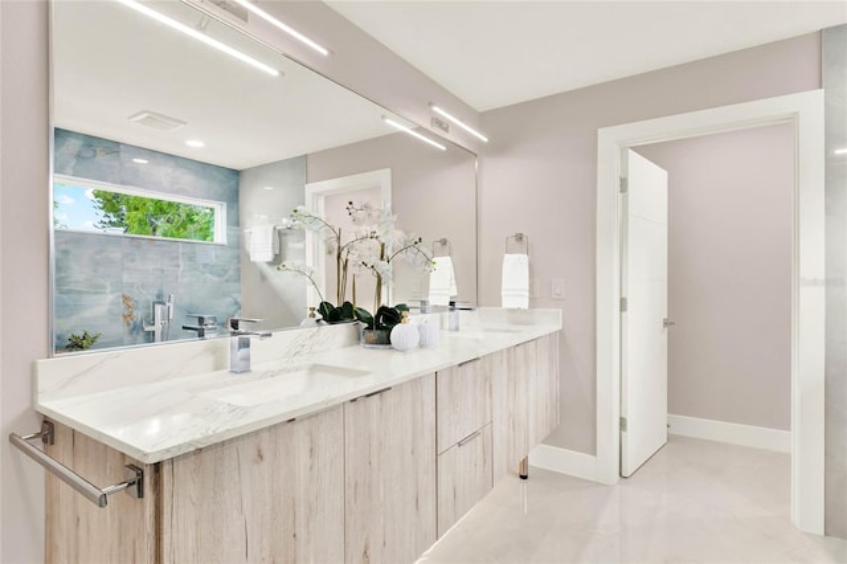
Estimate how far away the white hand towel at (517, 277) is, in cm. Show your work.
Edge pixels: (515, 253), (515, 308)
True size ≈ 35.8 cm
Size in pixels = 308 - 253 = 55 px
Focal length ≈ 440 px
Depth = focal length * true size / size in pixels = 440 * 35.8 / 55 = 286.4 cm
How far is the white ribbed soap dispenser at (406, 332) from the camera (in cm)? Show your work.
Edge pixels: (404, 312), (404, 351)
True size ≈ 16.8 cm
Size in pixels = 351 - 312 = 39 px
Depth = focal length * true size / size in pixels = 440 * 16.8 / 39 = 189.5 cm
